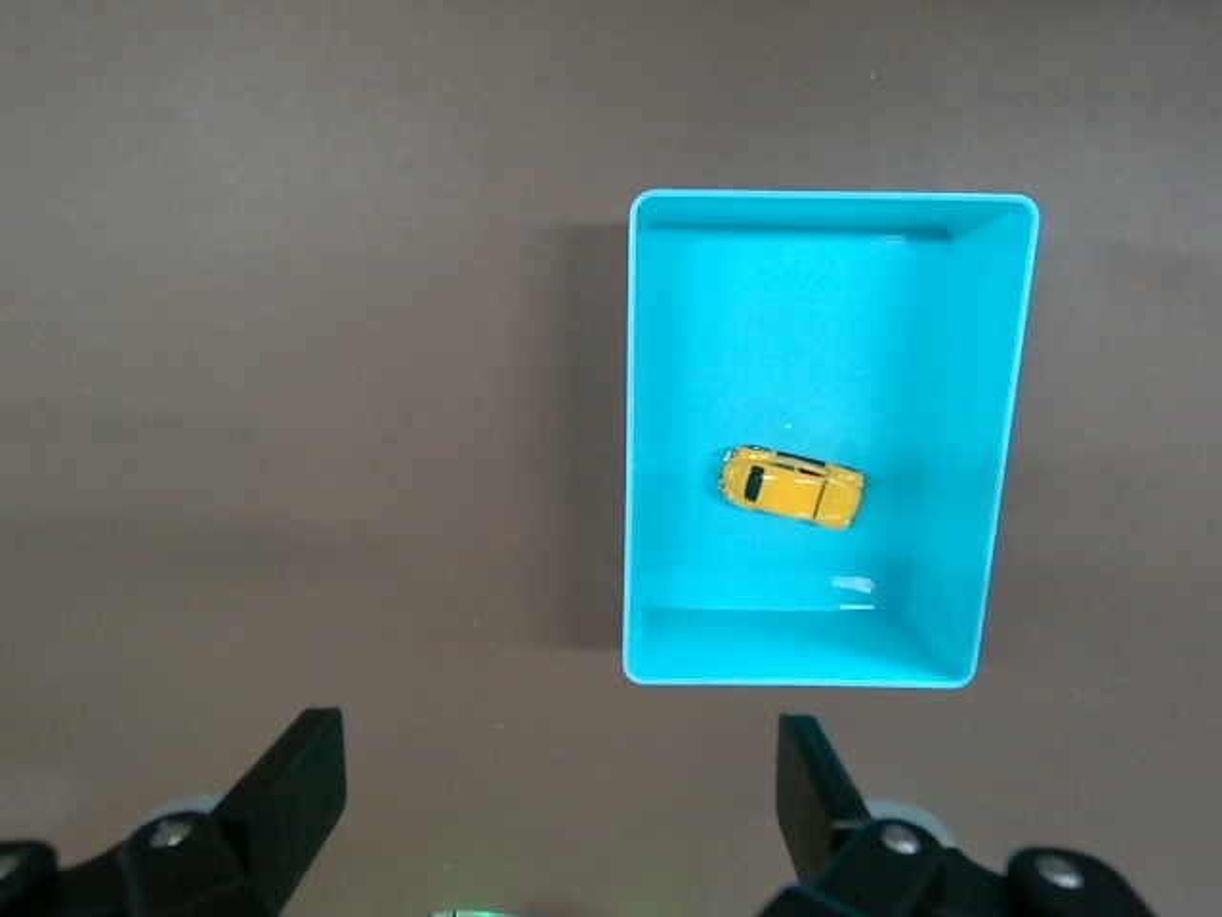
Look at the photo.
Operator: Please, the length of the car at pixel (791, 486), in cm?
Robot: About 10.3 centimetres
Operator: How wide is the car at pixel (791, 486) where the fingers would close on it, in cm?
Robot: About 4.5 centimetres
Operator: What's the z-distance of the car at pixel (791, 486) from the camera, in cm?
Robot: About 53.2 centimetres
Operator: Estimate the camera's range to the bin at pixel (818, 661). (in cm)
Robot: About 50.9 centimetres
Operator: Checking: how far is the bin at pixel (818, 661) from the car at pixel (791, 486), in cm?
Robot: About 12.3 centimetres
